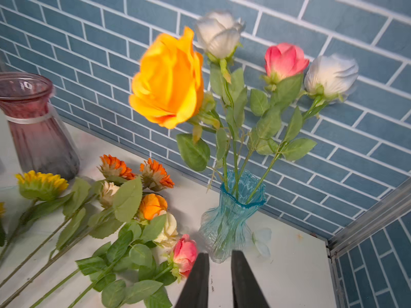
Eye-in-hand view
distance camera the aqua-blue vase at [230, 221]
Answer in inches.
Around 12.1 in.
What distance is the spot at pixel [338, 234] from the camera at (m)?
0.496 m or so.
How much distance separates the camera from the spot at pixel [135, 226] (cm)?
Maybe 38.8 cm.
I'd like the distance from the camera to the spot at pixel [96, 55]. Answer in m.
I'd say 0.478 m.
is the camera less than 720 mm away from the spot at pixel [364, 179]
Yes.
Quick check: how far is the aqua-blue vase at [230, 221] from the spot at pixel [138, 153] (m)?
Roughly 0.418 m.
